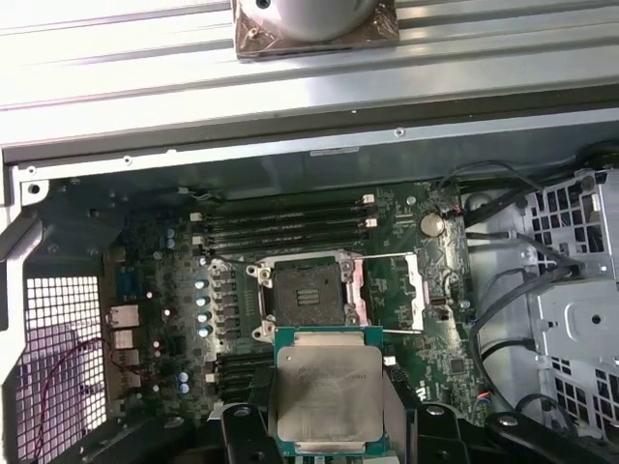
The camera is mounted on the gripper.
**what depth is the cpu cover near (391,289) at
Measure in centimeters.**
Around 33.3 centimeters

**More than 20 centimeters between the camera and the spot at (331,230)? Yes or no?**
Yes

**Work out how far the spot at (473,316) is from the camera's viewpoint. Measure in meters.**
Around 0.322 meters

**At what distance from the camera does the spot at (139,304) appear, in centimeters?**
Around 31.2 centimeters

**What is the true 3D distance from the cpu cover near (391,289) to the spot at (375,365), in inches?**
Around 7.2 inches

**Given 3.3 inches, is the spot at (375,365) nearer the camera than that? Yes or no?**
No

